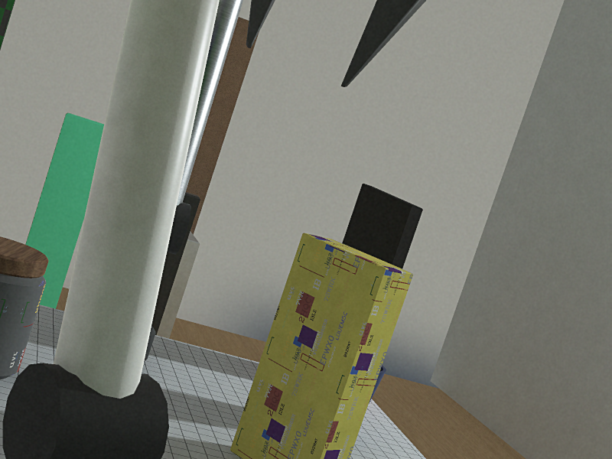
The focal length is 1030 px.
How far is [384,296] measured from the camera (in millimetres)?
787

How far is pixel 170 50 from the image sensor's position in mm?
510

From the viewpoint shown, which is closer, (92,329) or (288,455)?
(92,329)

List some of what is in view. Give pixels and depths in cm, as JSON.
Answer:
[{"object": "box", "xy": [321, 353], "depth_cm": 80.6}]

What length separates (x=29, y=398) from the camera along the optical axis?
50.5 cm

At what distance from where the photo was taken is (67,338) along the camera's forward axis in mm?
507

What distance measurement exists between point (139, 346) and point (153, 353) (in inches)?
22.57

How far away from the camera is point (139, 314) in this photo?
1.674 feet

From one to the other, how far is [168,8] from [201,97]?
1.641 feet

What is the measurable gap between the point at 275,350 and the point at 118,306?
34.7 cm

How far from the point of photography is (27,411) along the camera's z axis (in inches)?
19.86

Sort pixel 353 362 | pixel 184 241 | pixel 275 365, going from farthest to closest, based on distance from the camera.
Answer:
pixel 184 241 > pixel 275 365 > pixel 353 362

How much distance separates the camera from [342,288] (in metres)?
0.802

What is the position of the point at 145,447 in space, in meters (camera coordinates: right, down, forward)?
(-0.080, 0.108, 0.512)

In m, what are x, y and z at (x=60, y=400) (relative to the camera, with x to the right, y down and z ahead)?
(-0.115, 0.080, 0.484)

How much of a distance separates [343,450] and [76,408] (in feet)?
1.186

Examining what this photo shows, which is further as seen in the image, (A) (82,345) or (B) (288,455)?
(B) (288,455)

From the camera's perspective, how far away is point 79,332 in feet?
1.651
